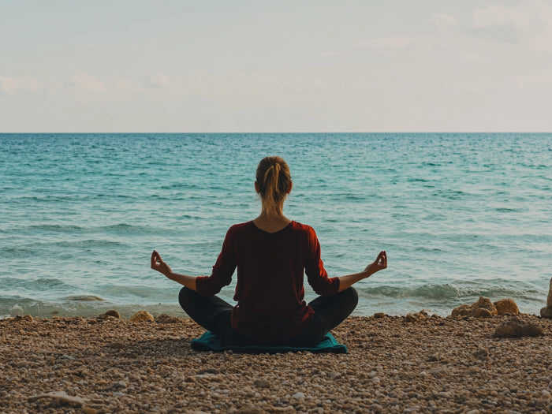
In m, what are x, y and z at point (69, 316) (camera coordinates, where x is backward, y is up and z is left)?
(-7.56, -1.46, 2.76)

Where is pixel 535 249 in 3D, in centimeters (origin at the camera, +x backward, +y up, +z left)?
(-1172, -87, -527)

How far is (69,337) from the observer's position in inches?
223

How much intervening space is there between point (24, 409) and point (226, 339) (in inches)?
66.8

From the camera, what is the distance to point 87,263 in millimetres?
10282

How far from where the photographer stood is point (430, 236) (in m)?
12.8

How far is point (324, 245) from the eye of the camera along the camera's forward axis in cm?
1198

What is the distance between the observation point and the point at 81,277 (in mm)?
9356

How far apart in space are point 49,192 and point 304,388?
19362mm

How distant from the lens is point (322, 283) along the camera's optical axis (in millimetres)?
4445

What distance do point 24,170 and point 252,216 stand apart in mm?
19306

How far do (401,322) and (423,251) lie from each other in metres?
5.09

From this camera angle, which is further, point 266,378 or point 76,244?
point 76,244

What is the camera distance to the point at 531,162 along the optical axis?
37883 mm

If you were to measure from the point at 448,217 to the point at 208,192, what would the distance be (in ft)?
31.5

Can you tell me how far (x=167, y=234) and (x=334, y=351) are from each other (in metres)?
8.96

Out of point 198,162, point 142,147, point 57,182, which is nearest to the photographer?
point 57,182

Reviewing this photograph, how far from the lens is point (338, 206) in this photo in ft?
58.6

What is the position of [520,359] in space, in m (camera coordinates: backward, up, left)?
(-4.32, -1.14, -1.83)

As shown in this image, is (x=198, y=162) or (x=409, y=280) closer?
(x=409, y=280)

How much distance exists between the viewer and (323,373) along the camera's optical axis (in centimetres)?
393

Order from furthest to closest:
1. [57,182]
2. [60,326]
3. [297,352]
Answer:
[57,182], [60,326], [297,352]
